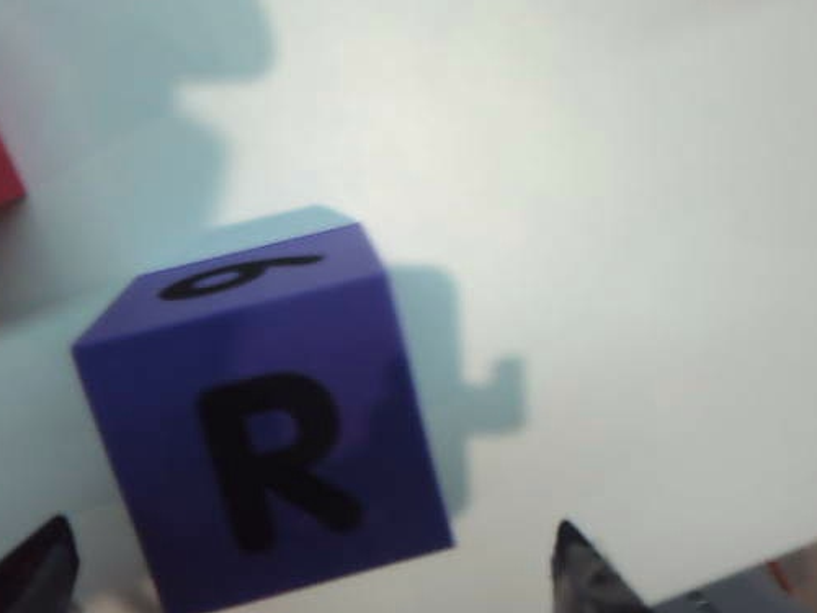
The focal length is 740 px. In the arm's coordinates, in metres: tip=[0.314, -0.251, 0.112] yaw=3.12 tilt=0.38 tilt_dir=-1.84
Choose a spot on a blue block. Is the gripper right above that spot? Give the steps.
Blue block: pixel (250, 394)
Spot straight below the gripper: (310, 460)
Error right in the picture ≈ -0.009 m
Error up in the picture ≈ 0.012 m
Picture right, in the arm's axes = (cos(yaw), sin(yaw)) = (cos(3.12), sin(3.12)) = (-1.000, 0.022)
Picture up, in the arm's axes = (-sin(yaw), cos(yaw)) = (-0.022, -1.000)
Move = error right × picture right + error up × picture up = -0.009 × (-1.000, 0.022) + 0.012 × (-0.022, -1.000) = (0.009, -0.012) m
New position = tip + move = (0.314, -0.251) + (0.009, -0.012) = (0.323, -0.263) m
Distance to move = √(0.009² + (-0.012)²) = 0.015 m
Lined up (within 0.02 m)? 0.015 < 0.02, so yes
